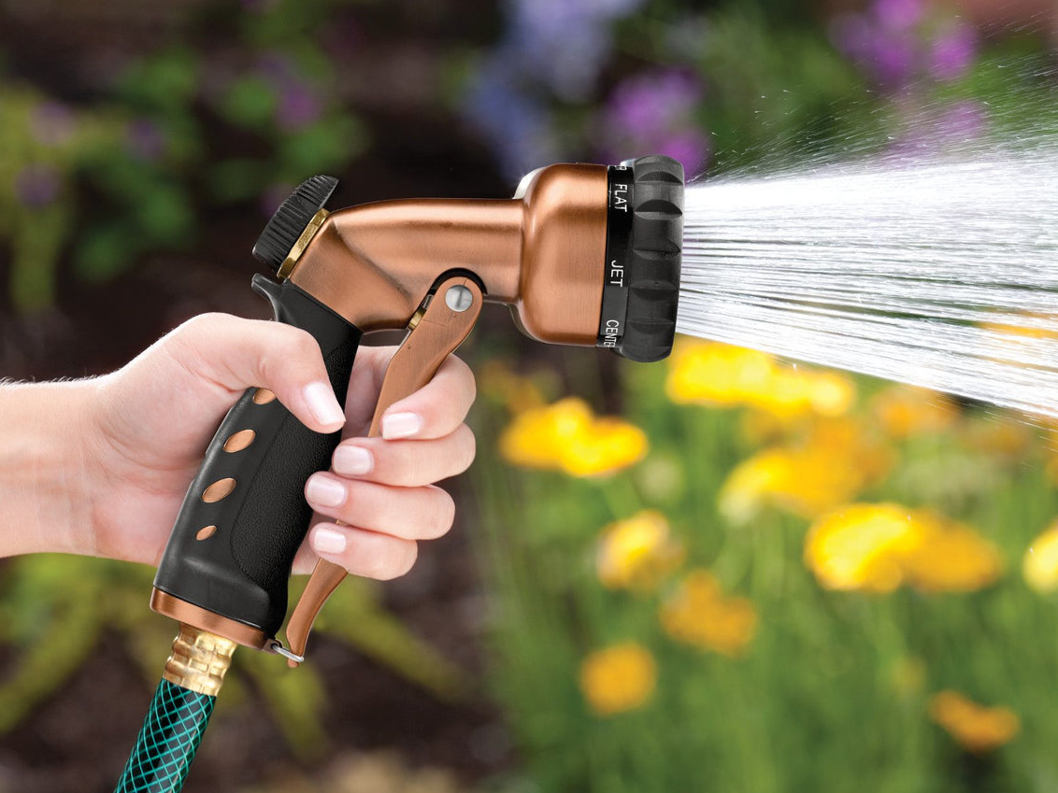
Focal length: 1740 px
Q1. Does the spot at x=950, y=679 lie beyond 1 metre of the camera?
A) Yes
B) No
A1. B)

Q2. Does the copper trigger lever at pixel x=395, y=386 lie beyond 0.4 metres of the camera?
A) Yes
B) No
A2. A)

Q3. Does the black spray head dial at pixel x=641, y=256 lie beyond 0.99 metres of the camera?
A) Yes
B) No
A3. B)

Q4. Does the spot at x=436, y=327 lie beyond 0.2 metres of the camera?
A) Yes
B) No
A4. A)

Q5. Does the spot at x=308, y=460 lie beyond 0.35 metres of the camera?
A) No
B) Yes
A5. B)

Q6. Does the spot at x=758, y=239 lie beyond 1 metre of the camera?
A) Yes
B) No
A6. B)

